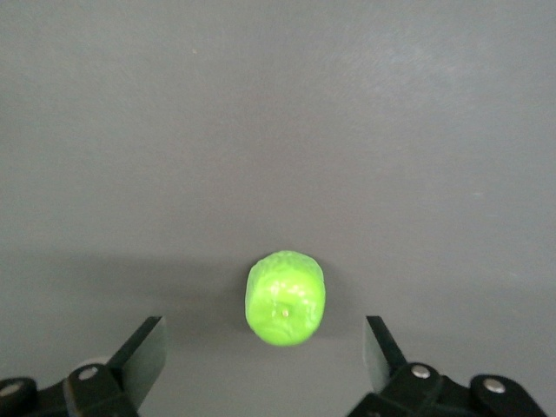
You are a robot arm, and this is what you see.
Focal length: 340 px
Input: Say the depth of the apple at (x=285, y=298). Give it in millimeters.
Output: approx. 261 millimeters
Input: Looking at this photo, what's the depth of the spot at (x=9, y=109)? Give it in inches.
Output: approx. 12.3 inches
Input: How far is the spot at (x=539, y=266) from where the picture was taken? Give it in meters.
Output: approx. 0.323 meters
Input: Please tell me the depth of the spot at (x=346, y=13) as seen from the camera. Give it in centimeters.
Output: approx. 29.8 centimeters
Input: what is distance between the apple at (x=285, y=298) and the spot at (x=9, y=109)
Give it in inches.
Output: approx. 12.2 inches
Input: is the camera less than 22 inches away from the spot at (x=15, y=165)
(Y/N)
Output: Y
